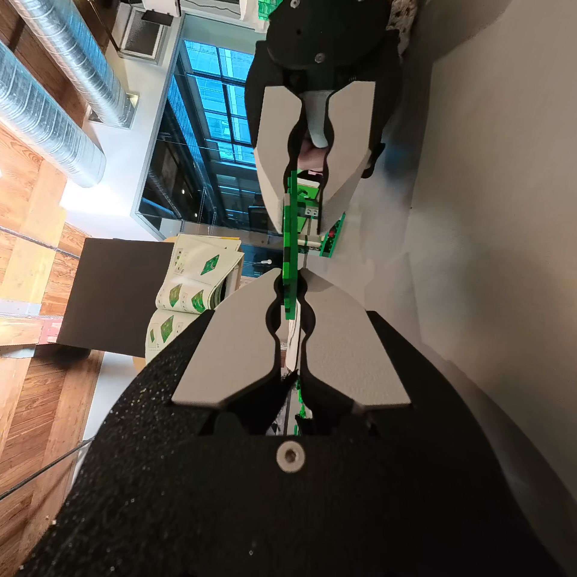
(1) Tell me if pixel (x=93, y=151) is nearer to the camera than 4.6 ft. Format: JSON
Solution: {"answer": false}
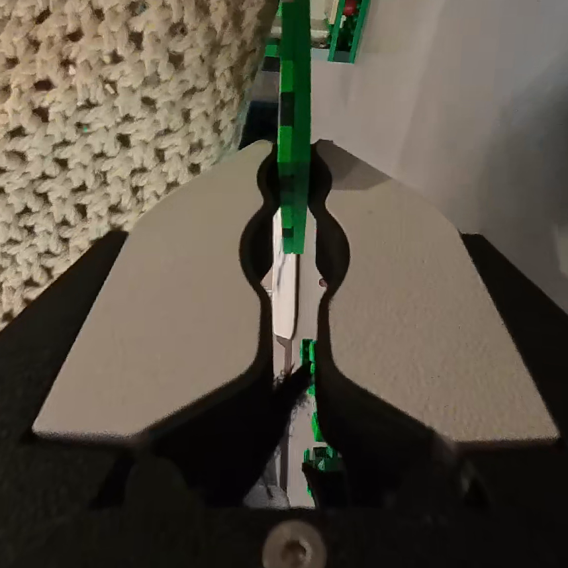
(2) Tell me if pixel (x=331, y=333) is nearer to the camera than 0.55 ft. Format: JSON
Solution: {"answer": true}
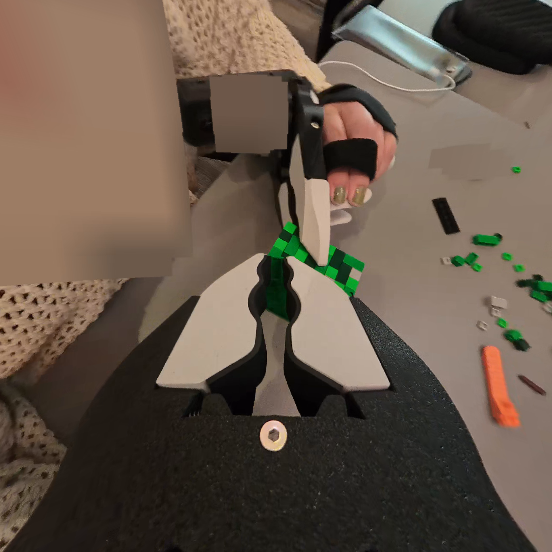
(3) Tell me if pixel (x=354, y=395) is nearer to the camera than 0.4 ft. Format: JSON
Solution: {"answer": true}
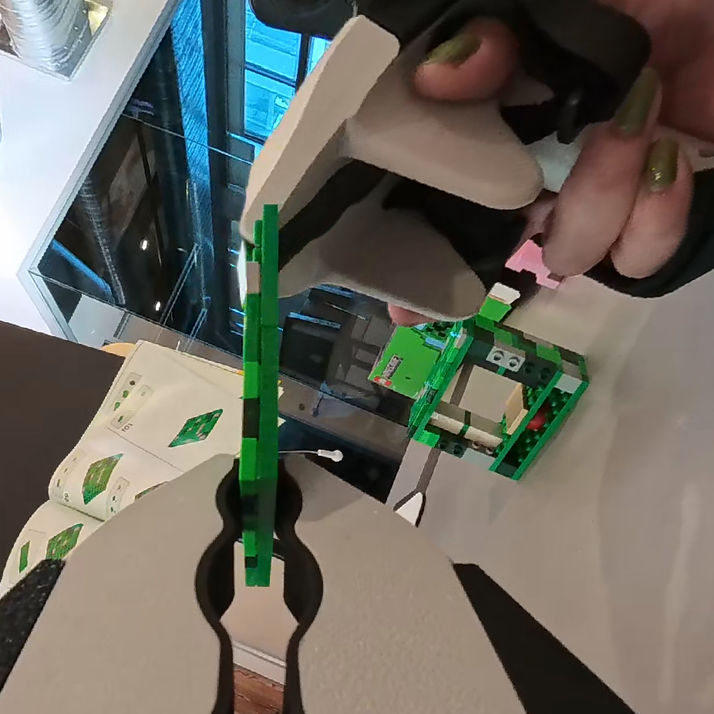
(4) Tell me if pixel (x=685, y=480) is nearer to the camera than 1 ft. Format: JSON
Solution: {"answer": true}
